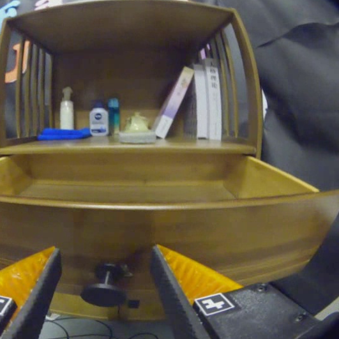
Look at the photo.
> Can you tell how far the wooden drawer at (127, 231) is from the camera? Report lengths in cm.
I'd estimate 14.7 cm.
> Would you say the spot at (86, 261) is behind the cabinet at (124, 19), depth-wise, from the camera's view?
no
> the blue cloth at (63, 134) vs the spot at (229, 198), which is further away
Farther: the blue cloth at (63, 134)
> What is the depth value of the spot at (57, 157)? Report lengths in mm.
That's 425 mm.
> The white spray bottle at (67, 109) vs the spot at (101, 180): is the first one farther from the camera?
yes
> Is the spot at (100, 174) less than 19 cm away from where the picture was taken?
no
